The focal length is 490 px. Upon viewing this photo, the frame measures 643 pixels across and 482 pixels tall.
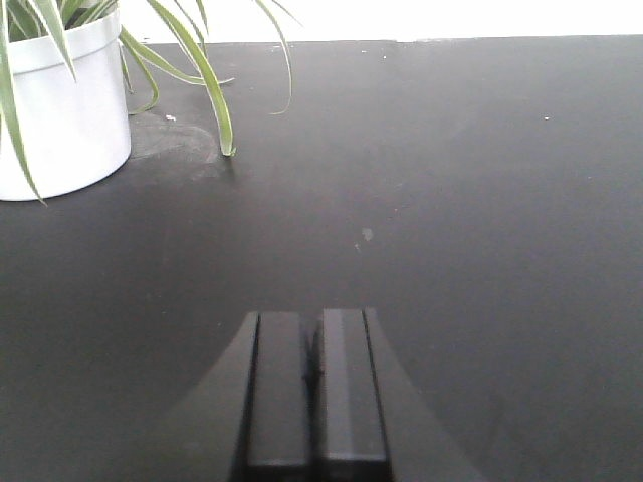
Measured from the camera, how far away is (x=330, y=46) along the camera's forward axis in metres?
0.738

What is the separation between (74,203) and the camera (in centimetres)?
40.5

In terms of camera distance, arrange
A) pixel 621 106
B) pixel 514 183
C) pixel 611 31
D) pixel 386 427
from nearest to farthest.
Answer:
1. pixel 386 427
2. pixel 514 183
3. pixel 621 106
4. pixel 611 31

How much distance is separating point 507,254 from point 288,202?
0.168 meters

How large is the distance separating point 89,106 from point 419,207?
27.1cm

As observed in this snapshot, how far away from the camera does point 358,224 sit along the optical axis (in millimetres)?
373

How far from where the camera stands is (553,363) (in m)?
0.265

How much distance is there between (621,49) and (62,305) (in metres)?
0.747

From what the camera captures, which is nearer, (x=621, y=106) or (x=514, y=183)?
(x=514, y=183)

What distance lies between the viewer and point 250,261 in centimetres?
34.3

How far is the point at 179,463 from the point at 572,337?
0.882 feet

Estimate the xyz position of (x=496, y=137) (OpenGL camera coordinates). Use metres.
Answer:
(0.180, 0.080, -0.480)

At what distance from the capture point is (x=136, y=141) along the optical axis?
49.6 centimetres

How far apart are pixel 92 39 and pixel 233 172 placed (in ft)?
0.489

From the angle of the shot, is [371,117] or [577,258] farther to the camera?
[371,117]

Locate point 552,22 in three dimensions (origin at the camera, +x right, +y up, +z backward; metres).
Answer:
(0.365, 0.297, -0.751)

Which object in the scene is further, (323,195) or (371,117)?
(371,117)

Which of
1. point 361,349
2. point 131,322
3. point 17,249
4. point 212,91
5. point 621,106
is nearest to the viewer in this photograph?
point 361,349

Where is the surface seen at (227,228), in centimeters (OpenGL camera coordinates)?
(-6.2, -0.7, -37.5)

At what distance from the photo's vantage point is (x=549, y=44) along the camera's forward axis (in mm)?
714

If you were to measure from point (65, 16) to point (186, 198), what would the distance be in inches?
6.38

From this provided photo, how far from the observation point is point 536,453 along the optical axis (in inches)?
8.89

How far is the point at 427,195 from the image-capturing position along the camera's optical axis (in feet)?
1.318
